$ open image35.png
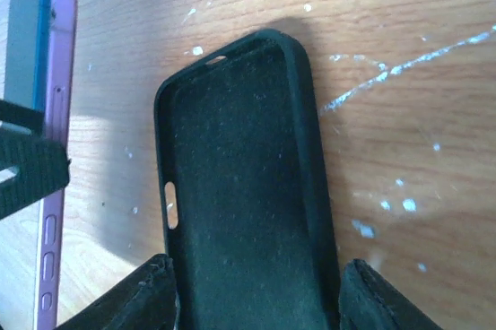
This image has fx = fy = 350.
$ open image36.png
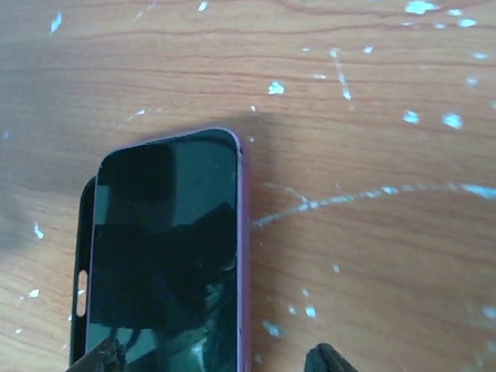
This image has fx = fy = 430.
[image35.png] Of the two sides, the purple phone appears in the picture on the left.
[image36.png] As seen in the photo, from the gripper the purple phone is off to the left.
